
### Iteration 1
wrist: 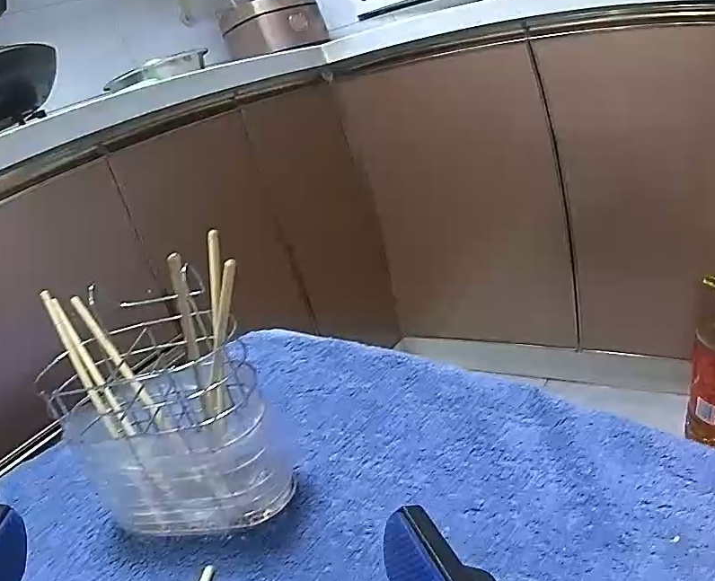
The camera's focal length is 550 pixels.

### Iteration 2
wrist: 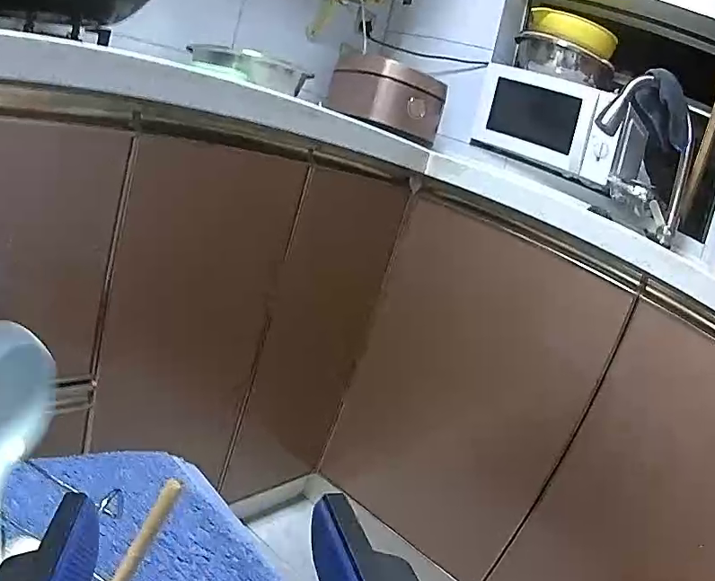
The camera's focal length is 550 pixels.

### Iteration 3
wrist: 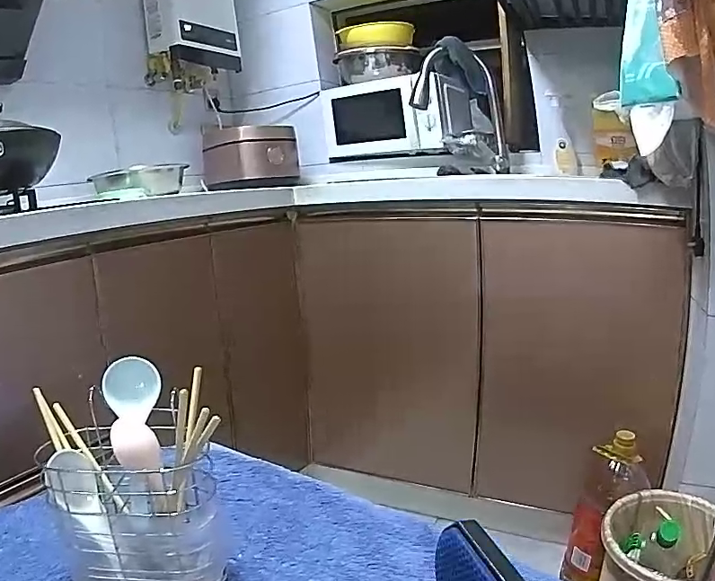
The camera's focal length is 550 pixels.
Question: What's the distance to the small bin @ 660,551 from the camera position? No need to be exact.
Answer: I'd say 0.65 m.

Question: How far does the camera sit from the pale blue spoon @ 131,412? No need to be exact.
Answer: Looks like 0.42 m.

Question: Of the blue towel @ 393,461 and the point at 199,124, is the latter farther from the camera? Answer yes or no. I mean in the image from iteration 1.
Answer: Yes.

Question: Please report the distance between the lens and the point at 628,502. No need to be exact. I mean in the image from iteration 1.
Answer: Roughly 0.29 m.

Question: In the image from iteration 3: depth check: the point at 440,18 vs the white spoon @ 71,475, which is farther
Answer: Probably the point at 440,18.

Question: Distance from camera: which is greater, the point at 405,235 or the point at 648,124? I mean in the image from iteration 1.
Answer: Looks like the point at 405,235.

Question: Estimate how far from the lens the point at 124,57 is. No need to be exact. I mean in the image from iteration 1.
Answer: Roughly 1.34 m.

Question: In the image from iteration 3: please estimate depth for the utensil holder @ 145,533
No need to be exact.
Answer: 0.36 m, roughly.

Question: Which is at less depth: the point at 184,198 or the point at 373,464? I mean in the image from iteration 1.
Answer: Should be the point at 373,464.

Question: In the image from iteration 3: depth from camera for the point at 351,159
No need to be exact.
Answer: Its depth is about 1.80 m.

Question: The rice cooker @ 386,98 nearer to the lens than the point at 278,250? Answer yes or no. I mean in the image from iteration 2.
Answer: No.

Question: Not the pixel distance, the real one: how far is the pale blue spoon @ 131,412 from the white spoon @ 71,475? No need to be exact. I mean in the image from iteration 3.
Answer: About 0.07 m apart.

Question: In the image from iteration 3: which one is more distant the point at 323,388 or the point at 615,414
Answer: It's the point at 323,388.

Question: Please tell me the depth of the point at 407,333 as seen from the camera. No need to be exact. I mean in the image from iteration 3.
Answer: It's about 1.24 m away.

